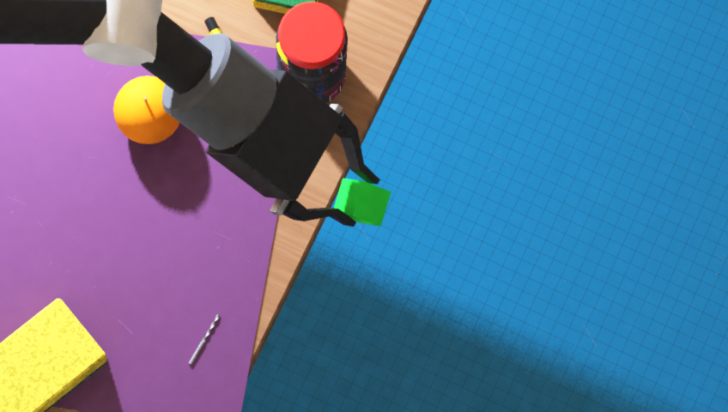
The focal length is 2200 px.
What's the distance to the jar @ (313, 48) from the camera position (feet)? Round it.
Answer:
around 6 feet
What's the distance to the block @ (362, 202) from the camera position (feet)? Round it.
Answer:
around 6 feet
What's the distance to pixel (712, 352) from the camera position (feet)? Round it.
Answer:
around 9 feet
